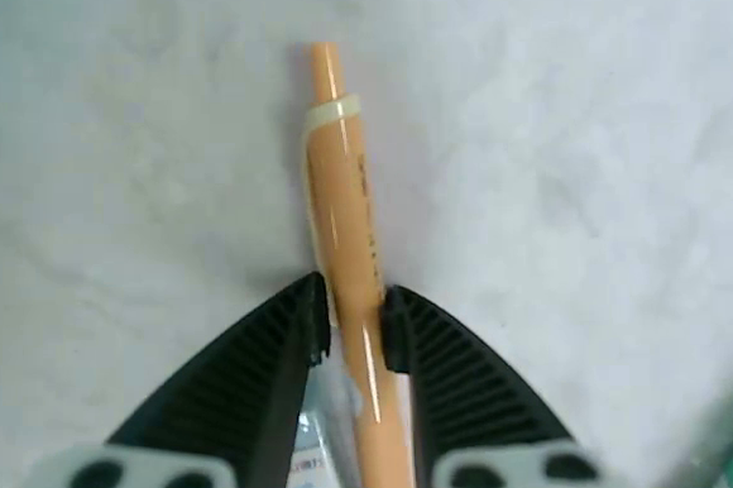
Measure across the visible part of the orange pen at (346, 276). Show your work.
True span ≈ 1.2 cm
Opposite edges: (326, 280), (381, 272)
Span in the image = √((381 − 326)² + (280 − 272)²) = 56 px
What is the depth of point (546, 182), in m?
0.12
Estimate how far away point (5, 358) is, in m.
0.12
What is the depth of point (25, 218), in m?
0.12
